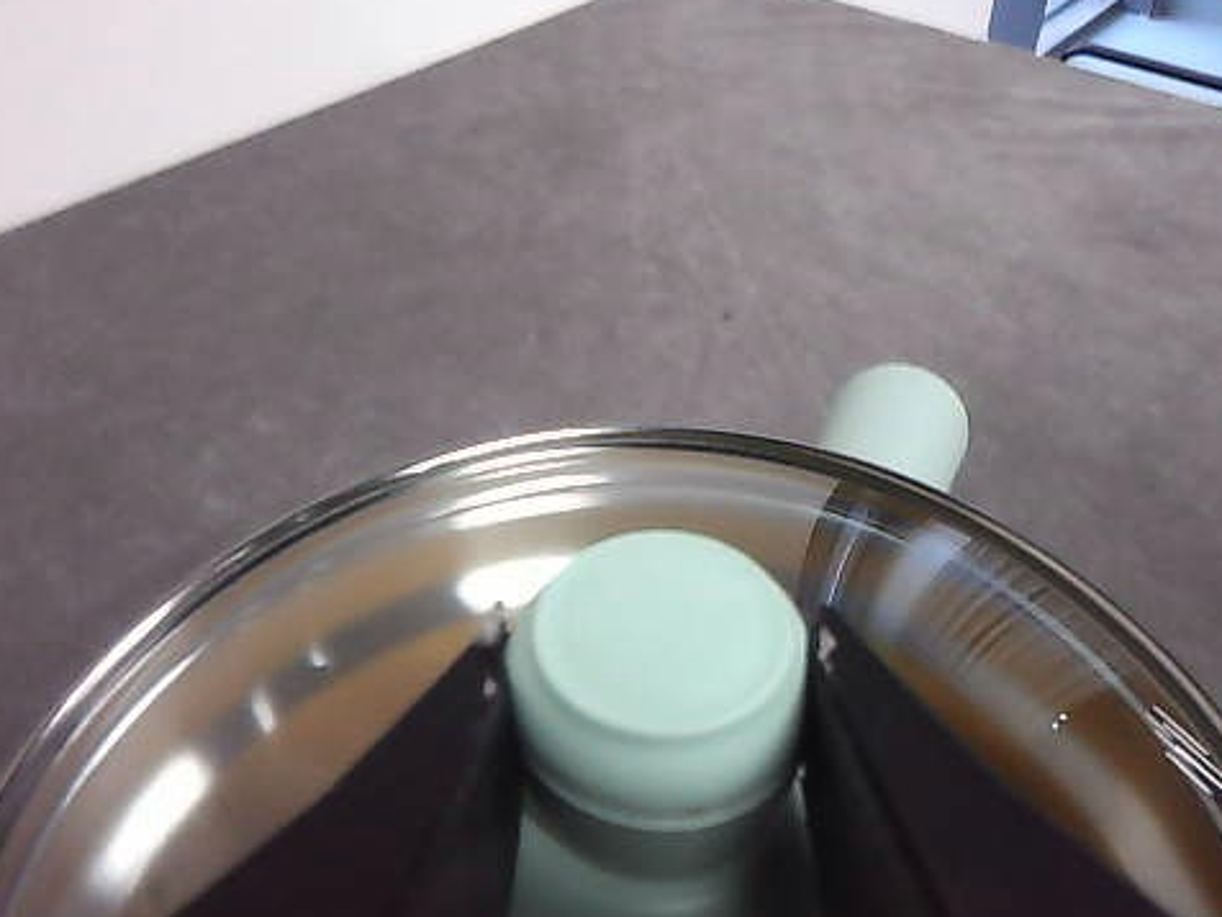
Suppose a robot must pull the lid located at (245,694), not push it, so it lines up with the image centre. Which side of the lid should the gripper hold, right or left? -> Right
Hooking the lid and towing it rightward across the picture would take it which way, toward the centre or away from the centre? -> Toward the centre
